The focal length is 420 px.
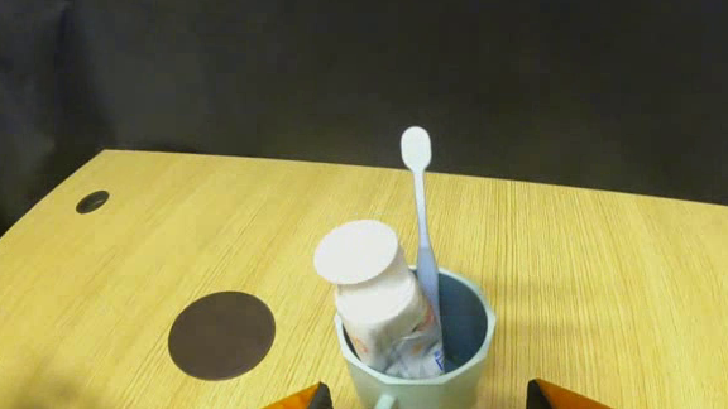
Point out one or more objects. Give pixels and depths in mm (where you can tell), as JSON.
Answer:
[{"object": "pale blue cup", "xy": [431, 407], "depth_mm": 169}, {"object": "wooden desk", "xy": [646, 306], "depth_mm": 259}, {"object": "white toothbrush", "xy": [418, 192]}, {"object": "dark round coaster", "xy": [221, 335], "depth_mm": 281}, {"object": "white toothpaste tube", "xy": [374, 293]}]

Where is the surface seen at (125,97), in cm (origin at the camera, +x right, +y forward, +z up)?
(-36.1, 50.9, 17.9)

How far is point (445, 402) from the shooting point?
0.550 feet

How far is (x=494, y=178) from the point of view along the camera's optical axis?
1.418 ft

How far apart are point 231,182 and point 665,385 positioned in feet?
1.597

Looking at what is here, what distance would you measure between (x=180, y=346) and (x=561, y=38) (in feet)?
1.376

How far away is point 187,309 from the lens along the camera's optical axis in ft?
0.996

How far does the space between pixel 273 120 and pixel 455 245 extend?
267 millimetres

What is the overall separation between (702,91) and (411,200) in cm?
32.1

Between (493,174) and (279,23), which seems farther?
(493,174)

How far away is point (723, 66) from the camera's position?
0.233 m

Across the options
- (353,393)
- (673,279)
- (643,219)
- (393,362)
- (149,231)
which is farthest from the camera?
(149,231)

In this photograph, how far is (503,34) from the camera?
1.005 ft

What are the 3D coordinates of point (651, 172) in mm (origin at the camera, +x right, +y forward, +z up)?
(304, 353, 43)

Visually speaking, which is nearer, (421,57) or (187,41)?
(421,57)

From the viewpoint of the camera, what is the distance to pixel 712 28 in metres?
0.215

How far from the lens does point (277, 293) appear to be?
316 millimetres

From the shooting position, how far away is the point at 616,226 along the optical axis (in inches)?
13.62
